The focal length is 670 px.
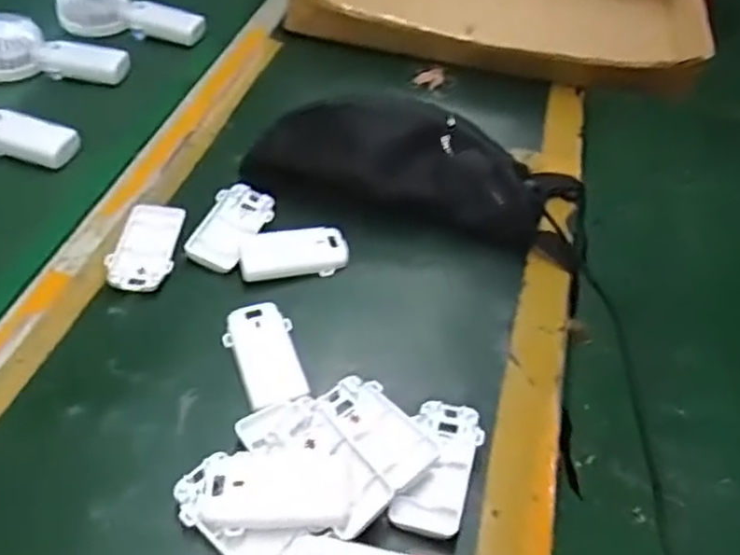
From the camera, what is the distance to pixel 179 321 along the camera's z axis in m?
0.535

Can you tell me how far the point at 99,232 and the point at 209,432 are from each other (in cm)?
23.0

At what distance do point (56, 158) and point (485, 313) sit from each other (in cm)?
44.2

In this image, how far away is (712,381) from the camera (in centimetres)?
192.3

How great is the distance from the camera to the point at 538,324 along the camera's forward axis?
56.7cm

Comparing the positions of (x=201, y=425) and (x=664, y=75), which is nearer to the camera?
(x=201, y=425)

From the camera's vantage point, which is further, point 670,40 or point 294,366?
point 670,40

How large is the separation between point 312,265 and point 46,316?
0.712 ft

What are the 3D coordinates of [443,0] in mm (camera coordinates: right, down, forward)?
(122, -458, 1103)

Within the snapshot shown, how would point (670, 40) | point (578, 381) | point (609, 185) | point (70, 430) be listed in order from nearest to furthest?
point (70, 430) → point (670, 40) → point (578, 381) → point (609, 185)

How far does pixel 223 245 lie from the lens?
57.6 cm

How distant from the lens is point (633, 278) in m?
2.013

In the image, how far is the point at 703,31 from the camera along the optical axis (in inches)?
36.58

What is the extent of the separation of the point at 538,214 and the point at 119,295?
37.1 cm

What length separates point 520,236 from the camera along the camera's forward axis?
2.003ft

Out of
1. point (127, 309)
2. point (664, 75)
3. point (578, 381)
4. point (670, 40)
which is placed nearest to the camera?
point (127, 309)

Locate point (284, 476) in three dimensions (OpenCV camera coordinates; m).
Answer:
(-0.056, 0.130, 0.434)

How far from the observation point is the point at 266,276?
56.3 cm

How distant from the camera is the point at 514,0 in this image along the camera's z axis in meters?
1.099

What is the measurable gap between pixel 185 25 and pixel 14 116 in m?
0.260

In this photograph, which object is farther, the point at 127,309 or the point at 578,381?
the point at 578,381

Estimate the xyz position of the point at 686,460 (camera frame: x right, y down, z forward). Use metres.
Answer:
(0.941, 0.544, 2.001)

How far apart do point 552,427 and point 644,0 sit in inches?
31.16
